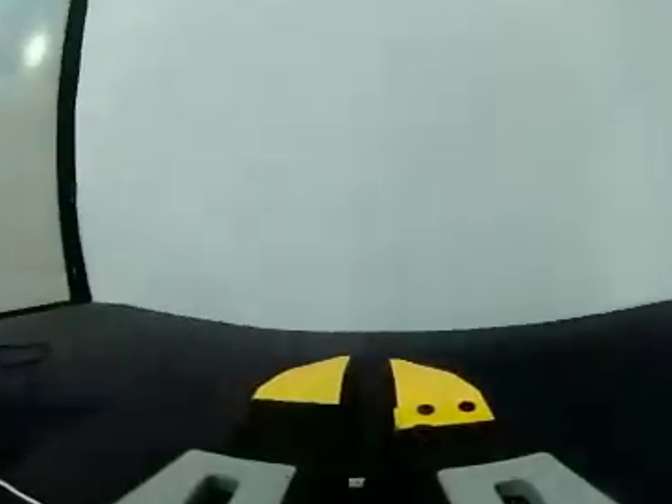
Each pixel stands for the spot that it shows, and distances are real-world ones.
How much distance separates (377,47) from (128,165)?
53.7 cm

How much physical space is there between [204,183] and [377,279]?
0.312 m

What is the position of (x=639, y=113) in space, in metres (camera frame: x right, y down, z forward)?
(0.321, -0.134, 0.298)

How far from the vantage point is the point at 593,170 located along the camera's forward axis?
335mm

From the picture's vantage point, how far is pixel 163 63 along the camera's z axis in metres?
0.605

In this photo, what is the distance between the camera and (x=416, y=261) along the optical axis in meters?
0.439

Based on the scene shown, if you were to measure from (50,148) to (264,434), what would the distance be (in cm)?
108.0

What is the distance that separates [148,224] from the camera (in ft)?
2.169

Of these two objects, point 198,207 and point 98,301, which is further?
point 98,301

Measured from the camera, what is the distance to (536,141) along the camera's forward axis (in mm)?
358

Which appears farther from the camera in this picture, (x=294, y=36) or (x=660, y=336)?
(x=294, y=36)

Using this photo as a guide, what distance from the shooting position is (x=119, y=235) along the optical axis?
2.358ft

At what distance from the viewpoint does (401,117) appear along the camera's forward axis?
423mm

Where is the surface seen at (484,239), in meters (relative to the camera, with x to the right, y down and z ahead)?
(0.161, -0.011, 0.400)

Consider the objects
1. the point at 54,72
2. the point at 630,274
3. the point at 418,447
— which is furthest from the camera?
the point at 54,72

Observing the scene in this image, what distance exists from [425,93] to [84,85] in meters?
0.855

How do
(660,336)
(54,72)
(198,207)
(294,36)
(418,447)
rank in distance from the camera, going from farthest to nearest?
(54,72), (198,207), (294,36), (660,336), (418,447)

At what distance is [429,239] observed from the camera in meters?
0.429

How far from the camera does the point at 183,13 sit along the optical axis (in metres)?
0.572

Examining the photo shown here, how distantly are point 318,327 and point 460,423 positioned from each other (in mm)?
445

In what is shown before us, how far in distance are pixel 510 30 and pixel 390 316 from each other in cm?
36.7

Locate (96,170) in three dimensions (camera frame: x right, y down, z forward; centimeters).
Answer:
(-54.5, -15.6, 74.4)

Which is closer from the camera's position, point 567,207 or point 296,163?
point 567,207
